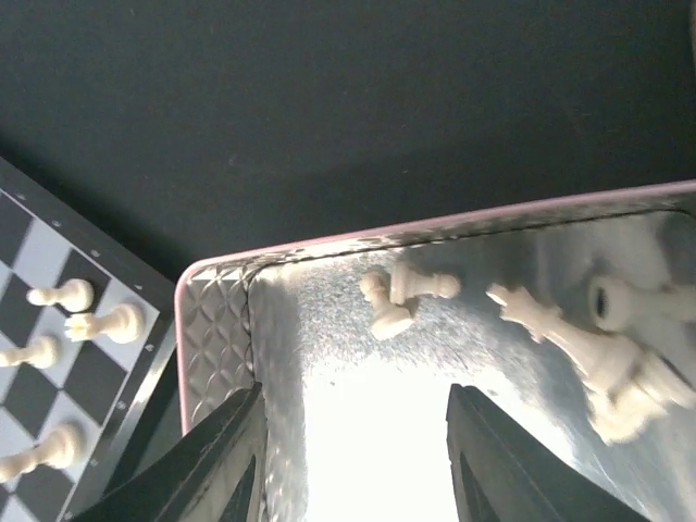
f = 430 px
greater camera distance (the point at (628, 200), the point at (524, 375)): point at (524, 375)
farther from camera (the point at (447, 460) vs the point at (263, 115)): point at (263, 115)
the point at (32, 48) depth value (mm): 250
